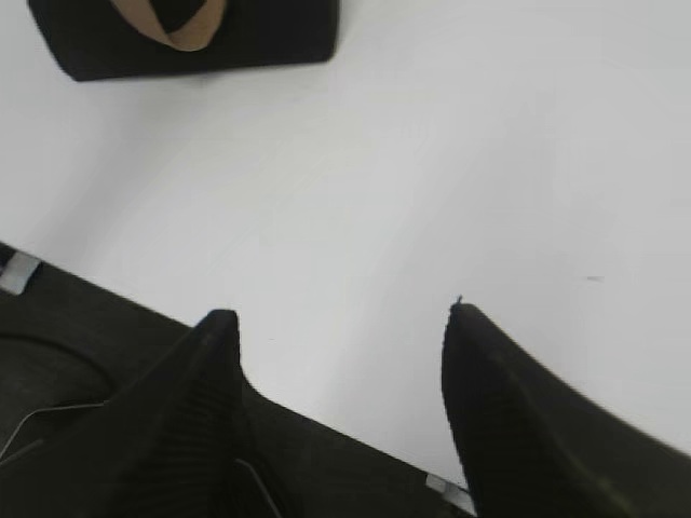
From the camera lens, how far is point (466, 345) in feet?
0.336

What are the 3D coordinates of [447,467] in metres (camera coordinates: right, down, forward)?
(0.068, 0.156, 0.363)

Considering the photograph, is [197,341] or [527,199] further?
[527,199]

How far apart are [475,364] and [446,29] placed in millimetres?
455

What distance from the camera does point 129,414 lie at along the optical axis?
77 millimetres

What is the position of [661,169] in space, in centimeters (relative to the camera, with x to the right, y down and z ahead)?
(25.8, -5.7, 44.1)

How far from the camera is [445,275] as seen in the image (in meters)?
0.411

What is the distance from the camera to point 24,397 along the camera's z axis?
1.147 metres

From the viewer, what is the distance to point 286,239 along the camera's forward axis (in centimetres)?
42.4

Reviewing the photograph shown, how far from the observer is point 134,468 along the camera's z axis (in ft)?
0.208

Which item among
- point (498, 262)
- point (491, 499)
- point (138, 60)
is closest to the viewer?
point (491, 499)

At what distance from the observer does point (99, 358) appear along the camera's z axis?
1172 millimetres

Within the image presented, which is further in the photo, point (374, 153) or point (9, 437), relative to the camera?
point (9, 437)

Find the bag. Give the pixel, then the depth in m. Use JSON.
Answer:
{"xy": [195, 37], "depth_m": 0.434}

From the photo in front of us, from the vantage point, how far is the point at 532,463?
73 millimetres

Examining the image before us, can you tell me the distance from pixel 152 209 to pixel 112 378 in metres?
0.865

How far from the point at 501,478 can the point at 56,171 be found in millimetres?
464

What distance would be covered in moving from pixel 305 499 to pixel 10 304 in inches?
31.22
